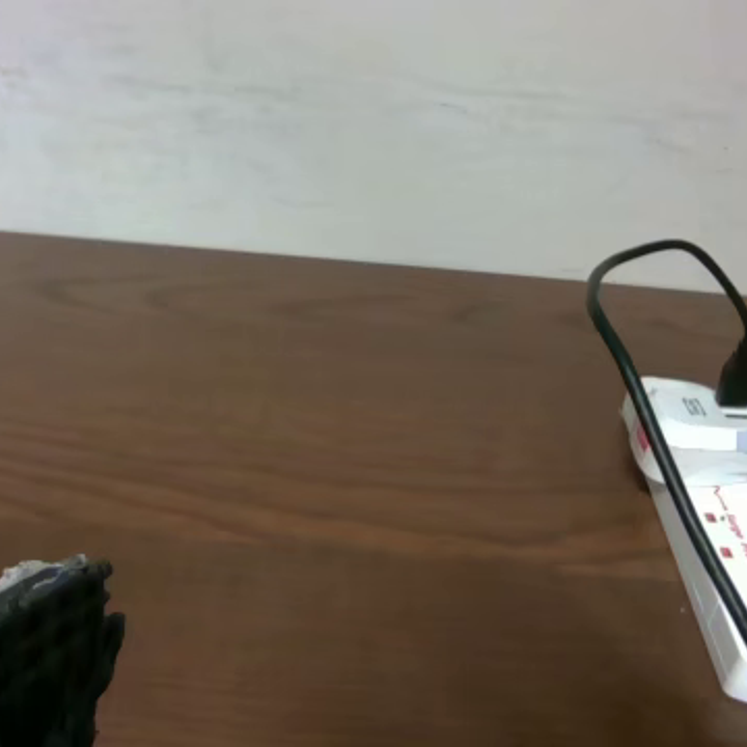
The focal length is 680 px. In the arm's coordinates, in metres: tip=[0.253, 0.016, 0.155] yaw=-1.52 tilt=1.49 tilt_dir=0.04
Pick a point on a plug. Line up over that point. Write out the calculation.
Plug: pixel (735, 384)
Where the gripper would land: below the picture
Offset right in the picture ≈ 0.175 m
Offset up in the picture ≈ 0.253 m
Picture right, in the arm's axes = (cos(yaw), sin(yaw)) = (cos(-1.52), sin(-1.52)) = (0.051, -0.999)
Picture up, in the arm's axes = (-sin(yaw), cos(yaw)) = (0.999, 0.051)
Move = offset right × picture right + offset up × picture up = 0.175 × (0.051, -0.999) + 0.253 × (0.999, 0.051) = (0.262, -0.162) m
New position = tip + move = (0.253, 0.016) + (0.262, -0.162) = (0.515, -0.146) m
Distance to move = √(0.262² + (-0.162)²) = 0.308 m
Lined up already (within 0.02 m)? 0.308 ≥ 0.02, so no
